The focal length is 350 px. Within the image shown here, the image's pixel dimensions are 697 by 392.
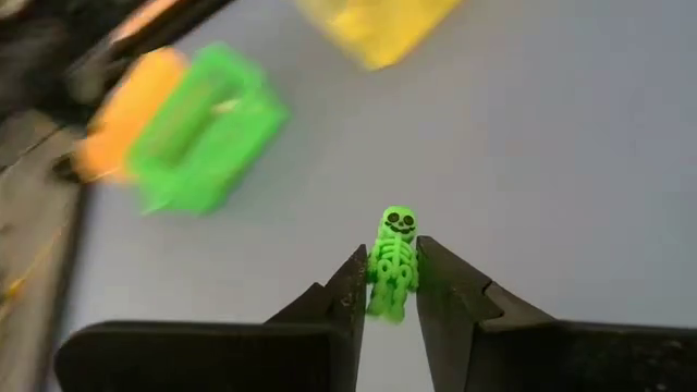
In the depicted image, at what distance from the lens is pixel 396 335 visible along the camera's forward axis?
222mm

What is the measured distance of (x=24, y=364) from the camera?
397 millimetres

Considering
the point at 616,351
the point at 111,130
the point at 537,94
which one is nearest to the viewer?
the point at 616,351

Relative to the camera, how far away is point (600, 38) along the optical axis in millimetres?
227

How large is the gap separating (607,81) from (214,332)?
0.263 meters

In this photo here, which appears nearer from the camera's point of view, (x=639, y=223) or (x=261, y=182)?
(x=639, y=223)

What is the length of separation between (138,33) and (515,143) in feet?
2.089

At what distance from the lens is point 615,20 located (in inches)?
8.89

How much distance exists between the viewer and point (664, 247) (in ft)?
0.571

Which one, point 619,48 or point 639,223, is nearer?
point 639,223

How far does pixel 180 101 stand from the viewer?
0.365 m

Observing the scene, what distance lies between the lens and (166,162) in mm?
384

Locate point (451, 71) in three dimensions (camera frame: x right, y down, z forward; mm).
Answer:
(78, -100, 274)

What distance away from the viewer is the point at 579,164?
20.6cm

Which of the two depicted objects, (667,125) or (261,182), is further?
(261,182)

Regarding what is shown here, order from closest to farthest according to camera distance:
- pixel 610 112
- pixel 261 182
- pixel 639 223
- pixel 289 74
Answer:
pixel 639 223 → pixel 610 112 → pixel 261 182 → pixel 289 74

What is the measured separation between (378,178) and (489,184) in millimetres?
82

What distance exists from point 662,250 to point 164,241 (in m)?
0.408

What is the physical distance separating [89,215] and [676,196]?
0.609 m

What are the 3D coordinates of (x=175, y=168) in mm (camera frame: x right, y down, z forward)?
(-196, -34, 393)

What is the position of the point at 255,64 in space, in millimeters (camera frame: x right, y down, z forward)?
(-112, -157, 412)

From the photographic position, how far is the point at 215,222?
1.135 ft

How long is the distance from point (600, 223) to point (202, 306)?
30.8 cm
